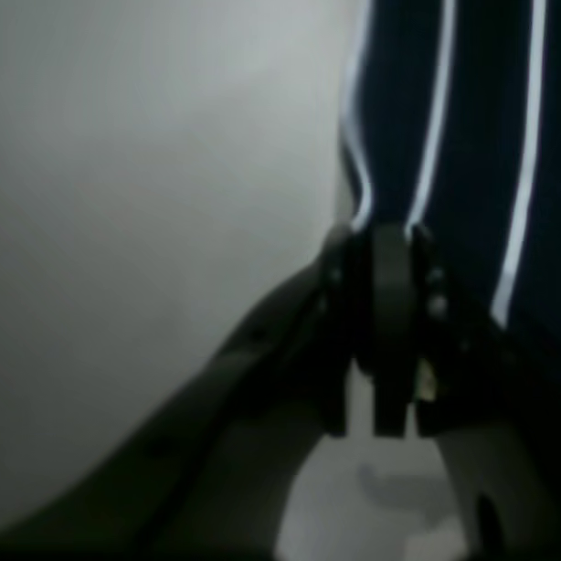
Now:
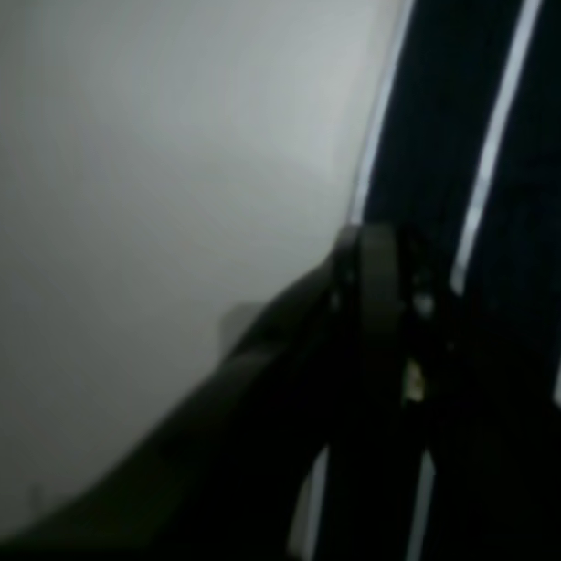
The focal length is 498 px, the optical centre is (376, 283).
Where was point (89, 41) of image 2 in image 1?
[27, 34]
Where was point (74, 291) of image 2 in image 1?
[51, 198]
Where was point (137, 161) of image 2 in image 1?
[72, 103]
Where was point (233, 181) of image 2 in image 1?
[132, 100]
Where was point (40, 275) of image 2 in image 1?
[27, 195]
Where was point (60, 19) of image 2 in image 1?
[7, 24]
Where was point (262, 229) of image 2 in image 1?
[154, 126]
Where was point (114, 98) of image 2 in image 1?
[50, 66]
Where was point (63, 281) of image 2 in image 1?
[42, 194]
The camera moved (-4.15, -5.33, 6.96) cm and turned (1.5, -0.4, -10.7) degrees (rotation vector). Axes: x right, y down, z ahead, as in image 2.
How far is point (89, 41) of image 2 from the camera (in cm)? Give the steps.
Match in image 1: (27, 34)
Lens distortion: small
Corrected for the turn = (27, 34) rotated by (-1.5, 0.4, 10.7) degrees = (87, -8)
Disparity in y = -8 - 41 = -49 px
Pixels from centre = -8 - 283 = -291 px
Depth = (focal length * move down - pixels from centre * move ahead) / disparity = (498 * (-5.33) - (-291) * 6.96) / (-49) = (-2654.34 - (-2025.36)) / (-49) = -628.98 / (-49) = 12.8 cm
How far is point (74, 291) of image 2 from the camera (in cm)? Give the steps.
Match in image 1: (51, 198)
Lens distortion: small
Corrected for the turn = (51, 198) rotated by (-1.5, 0.4, 10.7) degrees = (78, 154)
Disparity in y = 154 - 291 = -137 px
Pixels from centre = 154 - 283 = -129 px
Depth = (focal length * move down - pixels from centre * move ahead) / disparity = (498 * (-5.33) - (-129) * 6.96) / (-137) = (-2654.34 - (-897.84)) / (-137) = -1756.5 / (-137) = 12.8 cm
